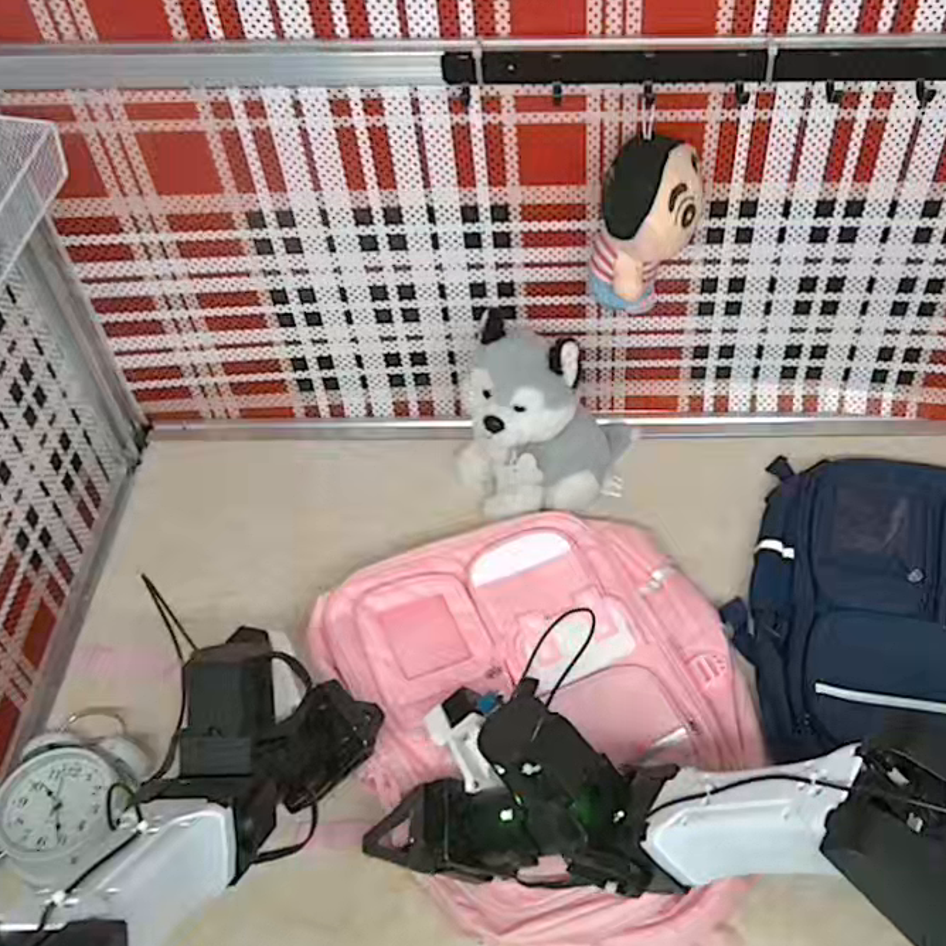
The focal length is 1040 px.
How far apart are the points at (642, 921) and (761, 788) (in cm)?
25.5
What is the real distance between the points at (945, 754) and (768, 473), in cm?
66.5
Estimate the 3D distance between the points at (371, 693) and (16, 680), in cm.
39.6
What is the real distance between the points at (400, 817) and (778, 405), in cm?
71.3
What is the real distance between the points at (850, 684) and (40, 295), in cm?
90.5
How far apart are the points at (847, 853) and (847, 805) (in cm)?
3.6
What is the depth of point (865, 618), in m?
1.011
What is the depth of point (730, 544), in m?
1.130
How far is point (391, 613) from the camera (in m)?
0.978
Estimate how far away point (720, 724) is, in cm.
94.7
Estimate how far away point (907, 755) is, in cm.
54.8
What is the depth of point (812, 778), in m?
0.575
